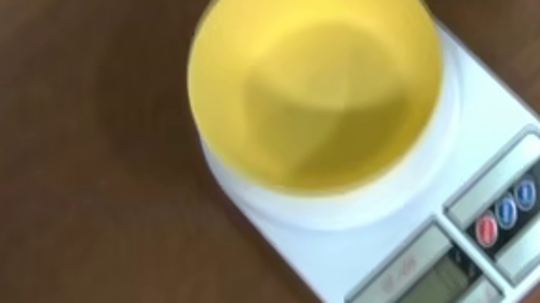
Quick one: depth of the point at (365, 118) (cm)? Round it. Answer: Along the camera's viewing axis, the point at (365, 118) is 32 cm out.
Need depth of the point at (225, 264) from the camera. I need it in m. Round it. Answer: The z-distance from the camera to the point at (225, 264) is 0.36 m.
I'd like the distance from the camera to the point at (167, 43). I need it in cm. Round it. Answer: From the lens, the point at (167, 43) is about 40 cm away.
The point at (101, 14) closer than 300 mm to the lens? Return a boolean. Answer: false
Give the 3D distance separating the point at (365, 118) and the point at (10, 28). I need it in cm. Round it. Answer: Measured in 3D, the distance from the point at (365, 118) to the point at (10, 28) is 25 cm.
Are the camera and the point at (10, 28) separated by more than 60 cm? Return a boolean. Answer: false
